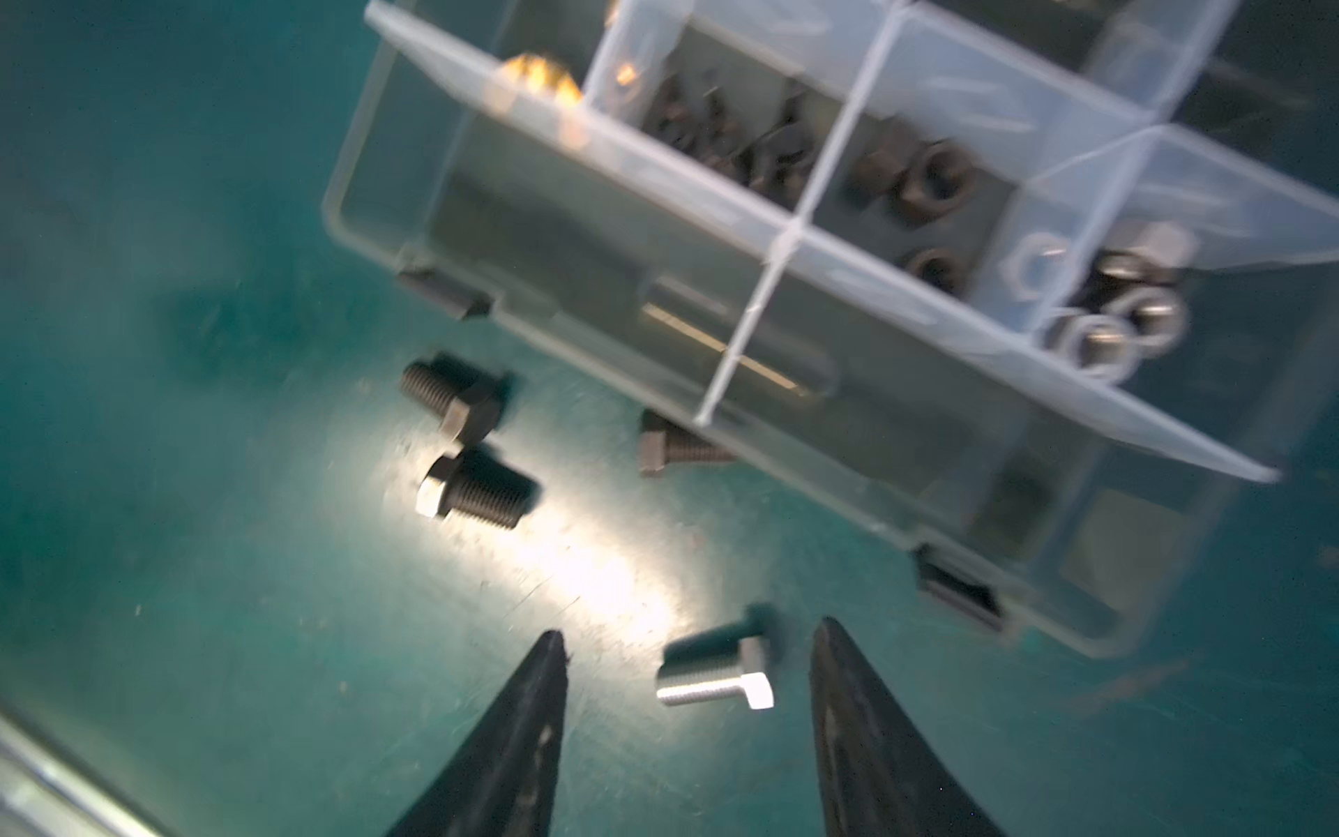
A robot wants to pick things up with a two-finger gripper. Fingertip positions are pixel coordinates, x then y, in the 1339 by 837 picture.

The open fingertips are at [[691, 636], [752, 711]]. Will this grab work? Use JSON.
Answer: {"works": true}

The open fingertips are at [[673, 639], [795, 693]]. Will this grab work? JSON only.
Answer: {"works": false, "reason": "slips"}

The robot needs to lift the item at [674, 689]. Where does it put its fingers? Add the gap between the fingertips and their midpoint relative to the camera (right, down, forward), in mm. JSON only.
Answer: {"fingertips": [[700, 633], [736, 717]], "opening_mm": 38, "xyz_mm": [23, 110, 204]}

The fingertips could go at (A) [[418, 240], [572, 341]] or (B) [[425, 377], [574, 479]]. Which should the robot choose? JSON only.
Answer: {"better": "A", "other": "misses"}

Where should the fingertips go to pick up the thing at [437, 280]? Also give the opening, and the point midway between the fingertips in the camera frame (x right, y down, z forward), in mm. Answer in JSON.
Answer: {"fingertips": [[472, 345], [507, 253]], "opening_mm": 35, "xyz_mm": [-68, -38, 180]}

